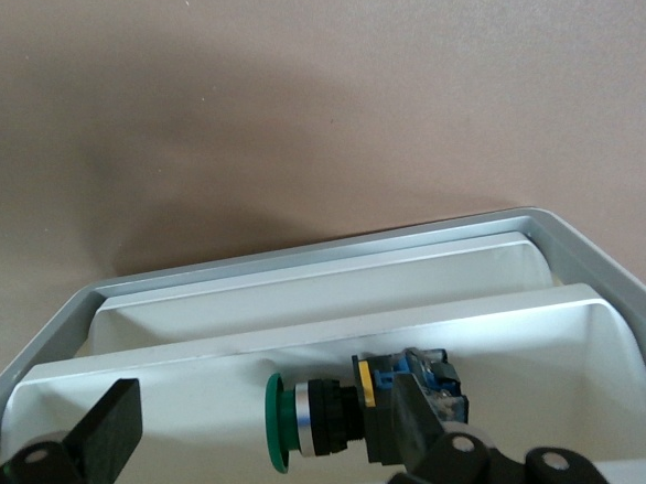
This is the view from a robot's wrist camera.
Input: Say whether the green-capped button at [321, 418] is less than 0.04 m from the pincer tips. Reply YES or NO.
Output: YES.
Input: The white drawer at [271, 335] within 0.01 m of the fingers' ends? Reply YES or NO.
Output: NO.
